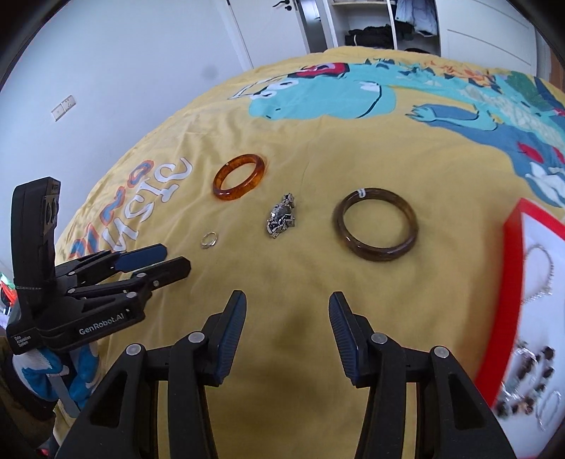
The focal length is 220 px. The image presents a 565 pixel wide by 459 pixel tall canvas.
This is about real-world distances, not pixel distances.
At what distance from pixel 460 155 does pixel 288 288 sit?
253 millimetres

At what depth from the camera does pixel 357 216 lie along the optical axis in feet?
0.614

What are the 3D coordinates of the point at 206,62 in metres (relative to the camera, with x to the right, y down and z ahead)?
(-0.734, -1.629, 1.381)

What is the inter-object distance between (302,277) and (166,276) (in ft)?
0.352

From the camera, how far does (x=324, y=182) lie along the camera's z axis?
21.8 centimetres

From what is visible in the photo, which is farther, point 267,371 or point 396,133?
point 396,133

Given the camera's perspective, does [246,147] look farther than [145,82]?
No

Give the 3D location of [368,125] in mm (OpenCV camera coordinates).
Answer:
(114, -161, 259)

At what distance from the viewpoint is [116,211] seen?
310 millimetres

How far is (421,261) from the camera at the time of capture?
0.147 m

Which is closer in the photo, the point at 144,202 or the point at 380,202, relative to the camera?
the point at 380,202

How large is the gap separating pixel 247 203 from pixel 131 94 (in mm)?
1623

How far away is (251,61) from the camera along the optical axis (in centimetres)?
164.8

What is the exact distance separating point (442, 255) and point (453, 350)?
75 millimetres

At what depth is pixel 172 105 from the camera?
1.314m

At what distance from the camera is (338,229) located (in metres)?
0.182

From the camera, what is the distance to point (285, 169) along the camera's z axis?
0.244 m
